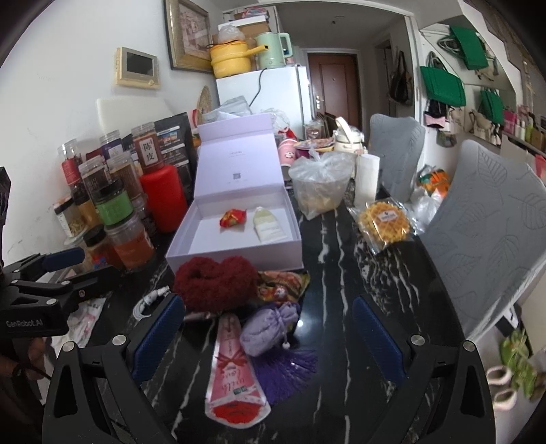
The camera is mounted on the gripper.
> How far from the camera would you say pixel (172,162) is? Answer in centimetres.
50.9
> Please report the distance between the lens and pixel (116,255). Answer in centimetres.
36.6
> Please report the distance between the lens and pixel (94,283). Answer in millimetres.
102
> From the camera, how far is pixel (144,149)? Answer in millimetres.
388
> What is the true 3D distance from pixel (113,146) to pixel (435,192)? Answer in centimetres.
215.6
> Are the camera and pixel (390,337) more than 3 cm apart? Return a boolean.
True
